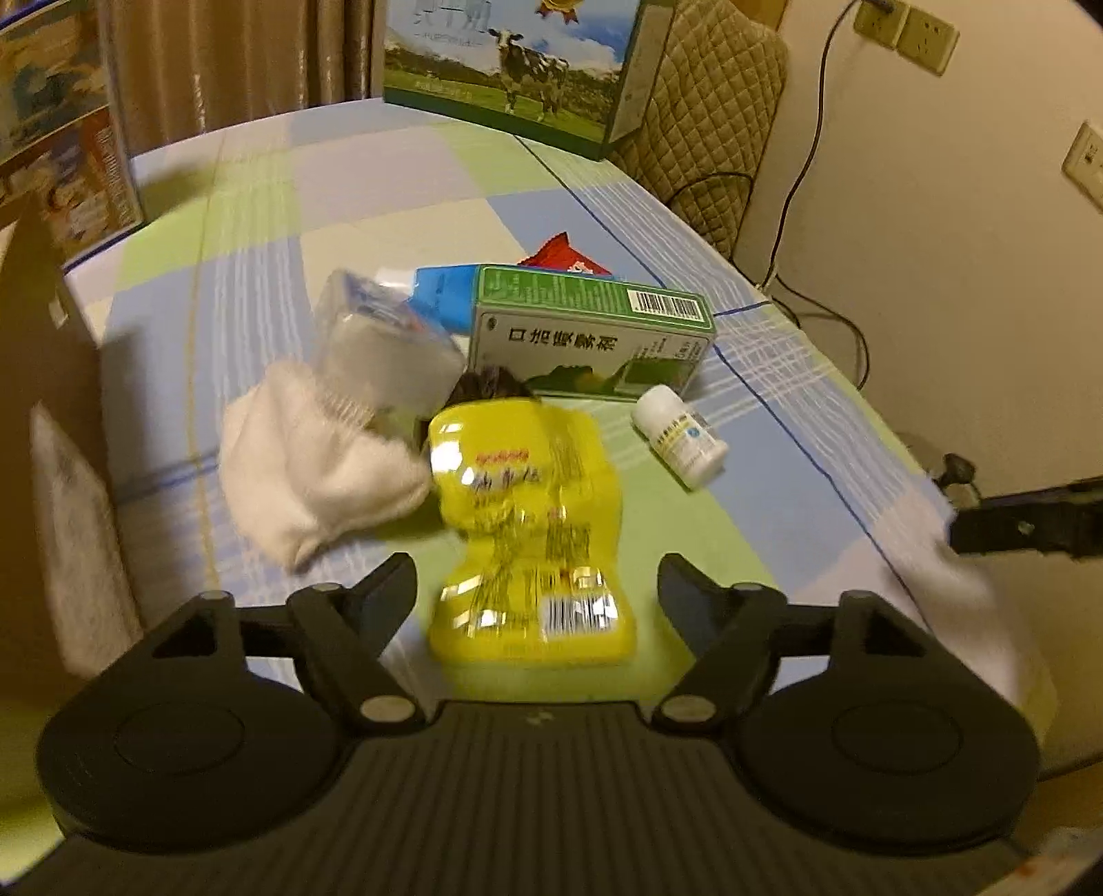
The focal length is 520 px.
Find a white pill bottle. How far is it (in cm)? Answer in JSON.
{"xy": [682, 433], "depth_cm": 23.3}
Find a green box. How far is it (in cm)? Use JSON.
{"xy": [592, 331], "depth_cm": 23.0}
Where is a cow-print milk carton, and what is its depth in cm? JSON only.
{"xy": [510, 62], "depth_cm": 40.2}
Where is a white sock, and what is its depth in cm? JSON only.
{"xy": [310, 454], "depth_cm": 16.5}
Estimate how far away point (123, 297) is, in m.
0.258
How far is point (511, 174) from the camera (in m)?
0.406
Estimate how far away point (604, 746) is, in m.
0.054
